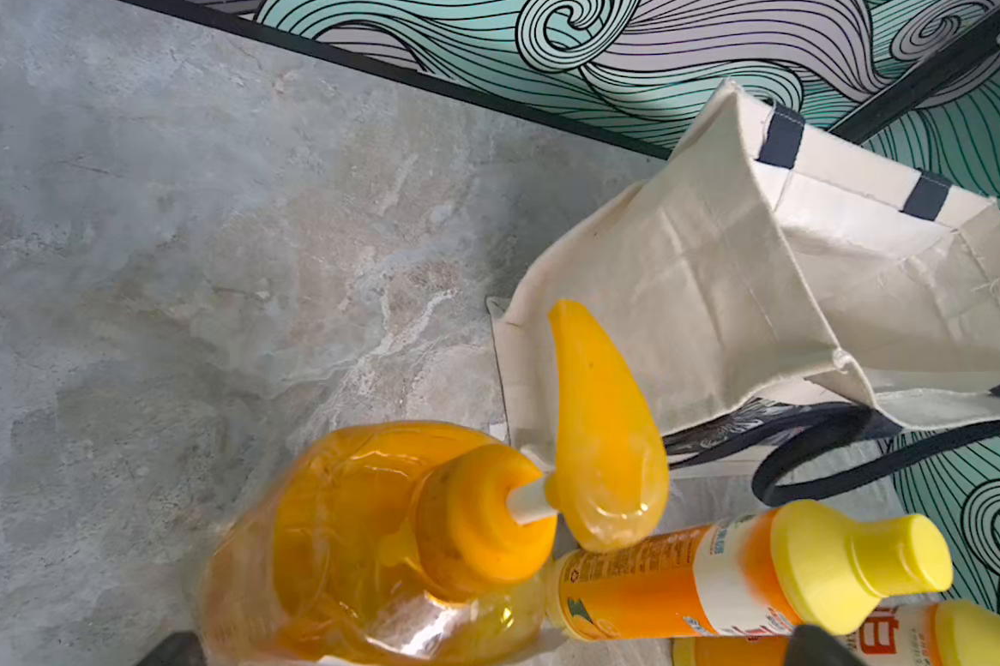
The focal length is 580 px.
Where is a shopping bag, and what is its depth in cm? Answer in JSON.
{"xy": [850, 311], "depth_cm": 48.2}
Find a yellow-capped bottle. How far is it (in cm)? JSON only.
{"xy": [787, 568], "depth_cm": 25.8}
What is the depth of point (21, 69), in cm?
35.6
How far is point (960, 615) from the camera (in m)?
0.300
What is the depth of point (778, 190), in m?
0.366
